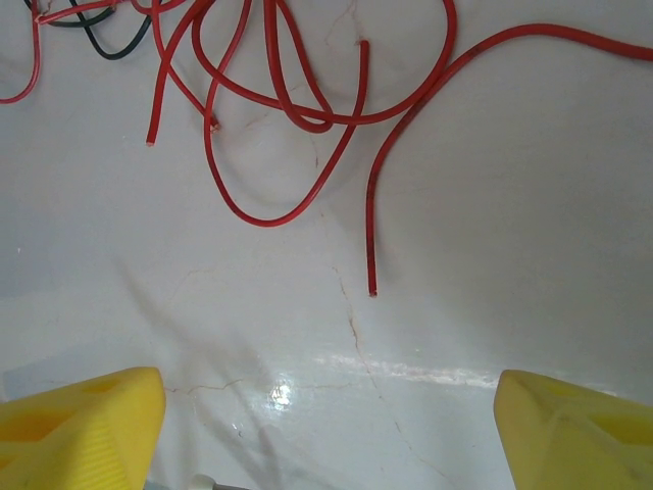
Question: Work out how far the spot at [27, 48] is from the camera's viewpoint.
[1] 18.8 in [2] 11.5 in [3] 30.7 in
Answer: [2] 11.5 in

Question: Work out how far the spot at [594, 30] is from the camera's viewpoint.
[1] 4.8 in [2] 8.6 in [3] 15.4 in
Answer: [1] 4.8 in

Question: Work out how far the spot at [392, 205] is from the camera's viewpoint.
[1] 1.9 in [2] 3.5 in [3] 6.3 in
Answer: [3] 6.3 in

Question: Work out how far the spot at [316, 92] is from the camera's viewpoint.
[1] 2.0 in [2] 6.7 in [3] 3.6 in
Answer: [2] 6.7 in

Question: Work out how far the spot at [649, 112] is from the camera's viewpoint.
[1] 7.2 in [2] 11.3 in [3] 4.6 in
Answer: [3] 4.6 in

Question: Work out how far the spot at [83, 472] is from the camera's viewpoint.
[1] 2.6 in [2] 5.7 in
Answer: [1] 2.6 in

